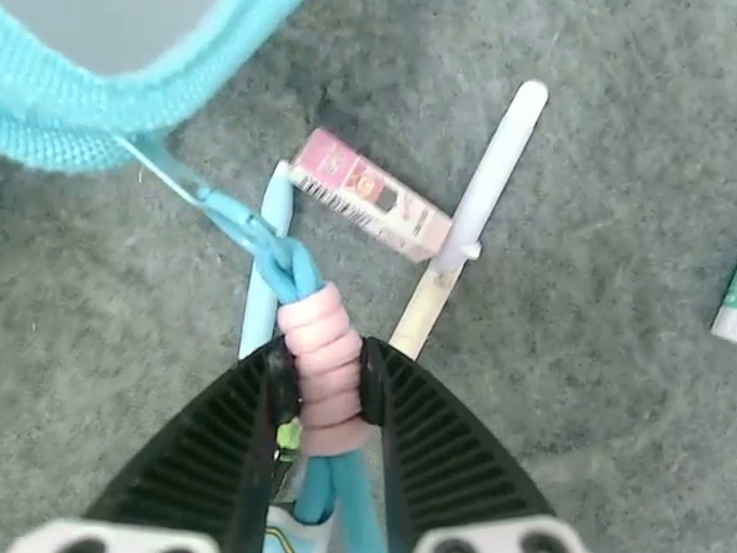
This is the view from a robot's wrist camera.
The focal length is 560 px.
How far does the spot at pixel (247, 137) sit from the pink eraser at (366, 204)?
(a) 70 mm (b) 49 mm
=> b
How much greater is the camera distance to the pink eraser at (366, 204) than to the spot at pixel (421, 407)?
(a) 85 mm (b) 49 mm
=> a
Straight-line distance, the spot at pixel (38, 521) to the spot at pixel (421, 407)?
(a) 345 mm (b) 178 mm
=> b
